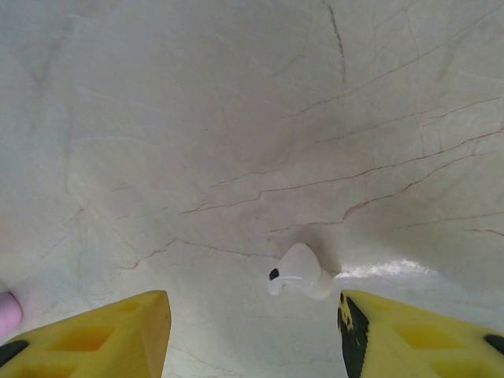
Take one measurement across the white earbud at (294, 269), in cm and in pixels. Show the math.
Physical span ≈ 2.1 cm
Endpoints: (274, 268), (328, 272)
Span in the image = sqrt((328 - 274)^2 + (272 - 268)^2) = 54 px
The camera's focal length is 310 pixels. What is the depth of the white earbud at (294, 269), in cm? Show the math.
Distance = focal length * physical span / span in the image = 310 * 2.1 / 54 = 12.1 cm
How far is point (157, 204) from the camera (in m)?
0.163
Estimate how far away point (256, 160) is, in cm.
12.3
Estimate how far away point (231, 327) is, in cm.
16.4
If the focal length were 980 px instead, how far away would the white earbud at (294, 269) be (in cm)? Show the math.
Distance = focal length * physical span / span in the image = 980 * 2.1 / 54 = 38.1 cm
